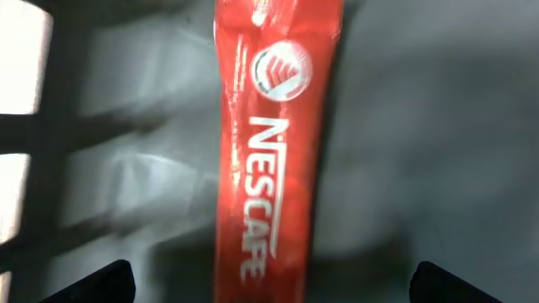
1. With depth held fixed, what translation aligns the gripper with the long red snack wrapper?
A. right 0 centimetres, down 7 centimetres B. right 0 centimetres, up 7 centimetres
B. right 0 centimetres, up 7 centimetres
